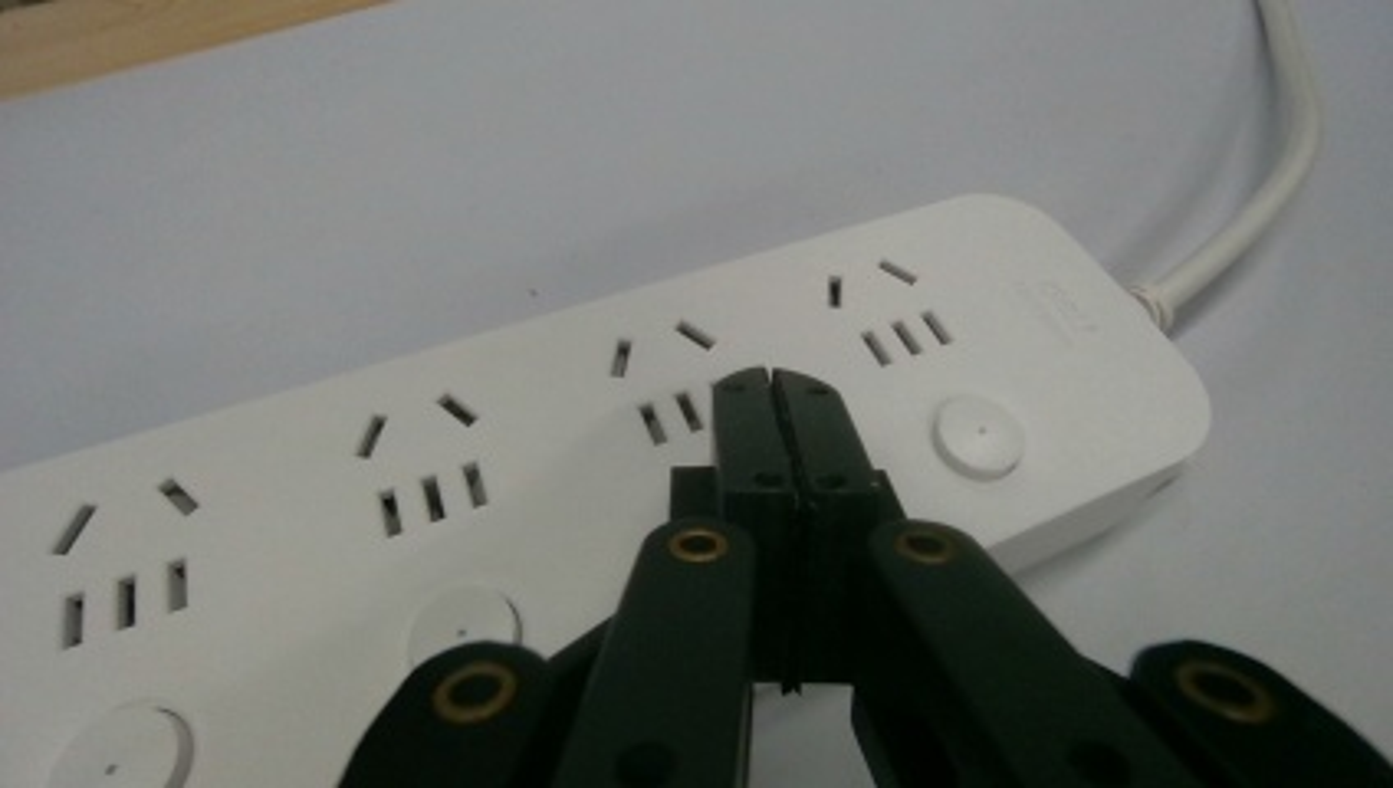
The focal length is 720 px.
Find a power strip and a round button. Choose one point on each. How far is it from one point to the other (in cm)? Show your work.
Power strip: at (264, 549), depth: about 10.3 cm
Round button: at (980, 435), depth: about 11.6 cm
Offset across the image: about 11.0 cm
Depth offset = 11.6 - 10.3 = 1.3 cm
Straight-line distance = sqrt(offset across the image^2 + depth offset^2) = sqrt(11.0^2 + 1.3^2) = 11.1 cm
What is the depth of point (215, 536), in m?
0.103
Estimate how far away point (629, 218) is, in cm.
18.6
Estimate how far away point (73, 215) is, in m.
0.181
